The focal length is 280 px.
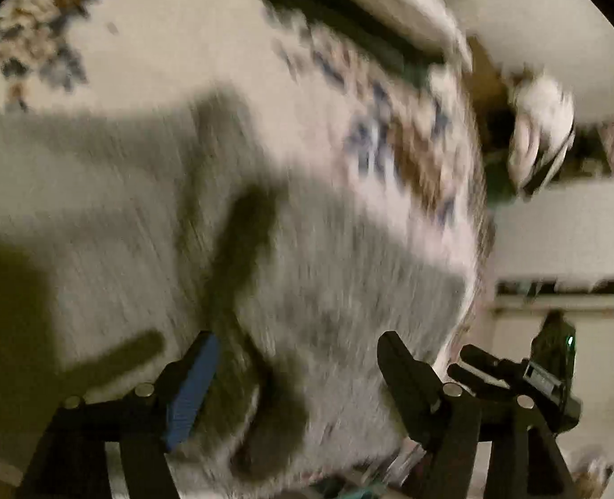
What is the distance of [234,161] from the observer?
18.1cm

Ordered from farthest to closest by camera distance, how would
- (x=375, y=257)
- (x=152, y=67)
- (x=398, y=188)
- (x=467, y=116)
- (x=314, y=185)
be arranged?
(x=467, y=116), (x=398, y=188), (x=375, y=257), (x=314, y=185), (x=152, y=67)

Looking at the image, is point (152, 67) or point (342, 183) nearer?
point (152, 67)

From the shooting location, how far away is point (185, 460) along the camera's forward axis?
0.14 m

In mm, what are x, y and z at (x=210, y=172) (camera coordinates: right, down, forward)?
(-64, -52, 170)

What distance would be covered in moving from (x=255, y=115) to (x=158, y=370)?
195 millimetres

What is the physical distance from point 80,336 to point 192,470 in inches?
4.94

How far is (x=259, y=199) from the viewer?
0.624 ft

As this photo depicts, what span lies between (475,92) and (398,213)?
5.772ft

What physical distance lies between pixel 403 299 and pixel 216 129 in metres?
0.25

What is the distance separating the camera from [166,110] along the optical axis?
0.15 m

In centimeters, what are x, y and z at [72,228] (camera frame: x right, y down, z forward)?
(-13.0, -1.3, 11.0)

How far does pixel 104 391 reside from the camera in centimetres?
11.5

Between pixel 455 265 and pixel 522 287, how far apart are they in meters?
2.24

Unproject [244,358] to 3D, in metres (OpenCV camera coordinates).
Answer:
(-0.044, 0.076, 0.176)

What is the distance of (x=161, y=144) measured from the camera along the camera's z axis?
148mm

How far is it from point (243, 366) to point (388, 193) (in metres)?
0.23

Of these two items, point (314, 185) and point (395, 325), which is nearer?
point (314, 185)

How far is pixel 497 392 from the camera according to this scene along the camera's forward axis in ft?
0.73

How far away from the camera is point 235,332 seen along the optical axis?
0.17 metres

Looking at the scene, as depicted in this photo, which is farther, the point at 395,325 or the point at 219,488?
the point at 395,325

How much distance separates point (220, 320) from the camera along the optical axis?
0.17 meters

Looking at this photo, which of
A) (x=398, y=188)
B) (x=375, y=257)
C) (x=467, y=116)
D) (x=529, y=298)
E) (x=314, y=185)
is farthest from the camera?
(x=529, y=298)
